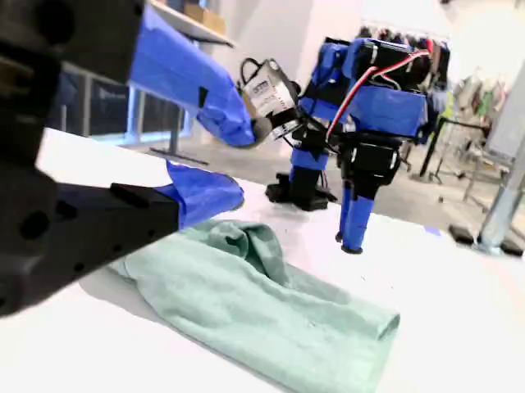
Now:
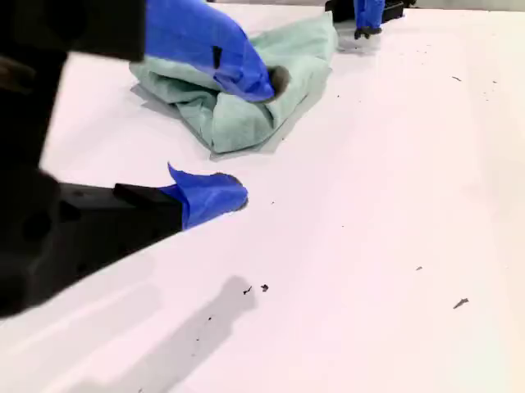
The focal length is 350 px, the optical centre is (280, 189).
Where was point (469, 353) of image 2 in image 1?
out of view
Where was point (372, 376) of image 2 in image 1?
out of view
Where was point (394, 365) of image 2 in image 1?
out of view
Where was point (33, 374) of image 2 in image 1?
out of view
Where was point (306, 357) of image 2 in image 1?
out of view
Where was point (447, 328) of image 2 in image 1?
out of view
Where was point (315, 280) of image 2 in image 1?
out of view
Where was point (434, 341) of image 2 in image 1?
out of view
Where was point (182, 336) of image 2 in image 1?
out of view
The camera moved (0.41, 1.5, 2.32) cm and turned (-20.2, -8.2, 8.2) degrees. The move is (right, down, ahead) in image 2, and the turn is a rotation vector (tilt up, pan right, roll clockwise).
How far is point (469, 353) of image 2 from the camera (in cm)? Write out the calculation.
In image 1: out of view, so can't triangulate
Estimated depth ≈ 13.0 cm
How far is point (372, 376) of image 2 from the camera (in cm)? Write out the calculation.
In image 1: out of view, so can't triangulate
Estimated depth ≈ 12.4 cm
